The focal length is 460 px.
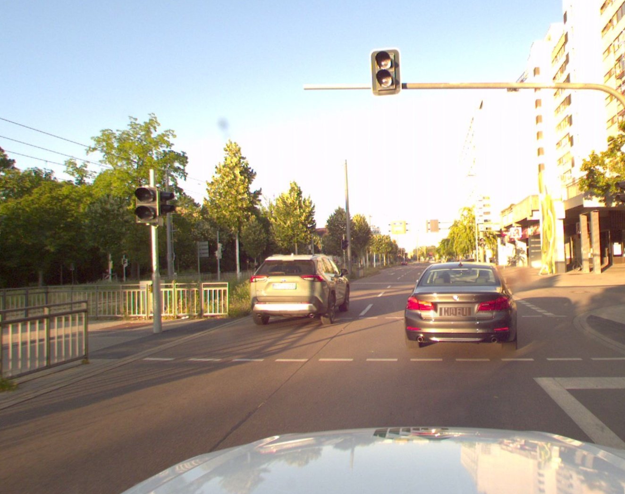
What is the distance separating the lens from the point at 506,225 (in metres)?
49.7

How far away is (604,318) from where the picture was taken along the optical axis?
9.66 metres

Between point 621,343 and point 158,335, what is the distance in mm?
9072

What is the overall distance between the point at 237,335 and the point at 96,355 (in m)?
2.55

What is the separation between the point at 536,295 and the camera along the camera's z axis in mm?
15705

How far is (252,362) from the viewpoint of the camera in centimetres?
724

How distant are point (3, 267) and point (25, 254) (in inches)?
271

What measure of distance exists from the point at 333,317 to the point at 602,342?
19.6 ft

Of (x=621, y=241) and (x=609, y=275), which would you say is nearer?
(x=609, y=275)

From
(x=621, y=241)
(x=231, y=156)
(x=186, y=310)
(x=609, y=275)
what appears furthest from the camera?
(x=621, y=241)

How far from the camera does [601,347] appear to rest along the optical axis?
678cm

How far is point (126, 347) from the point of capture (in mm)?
9000

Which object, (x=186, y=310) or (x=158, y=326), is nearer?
(x=158, y=326)

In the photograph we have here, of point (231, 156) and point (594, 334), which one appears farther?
point (231, 156)

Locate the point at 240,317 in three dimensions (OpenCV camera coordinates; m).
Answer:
(-1.81, 1.88, 13.04)

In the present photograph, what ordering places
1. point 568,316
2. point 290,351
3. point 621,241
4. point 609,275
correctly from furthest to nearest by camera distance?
point 621,241
point 609,275
point 568,316
point 290,351

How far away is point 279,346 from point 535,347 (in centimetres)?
449

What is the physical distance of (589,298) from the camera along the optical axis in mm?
14408

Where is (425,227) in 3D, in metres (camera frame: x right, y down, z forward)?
(16.99, -2.78, 66.24)

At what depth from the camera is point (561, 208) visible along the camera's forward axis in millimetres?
31044

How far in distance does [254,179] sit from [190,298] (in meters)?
8.63

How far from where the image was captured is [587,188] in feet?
81.0

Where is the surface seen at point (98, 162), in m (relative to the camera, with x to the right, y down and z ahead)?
(-28.45, -11.49, 70.98)
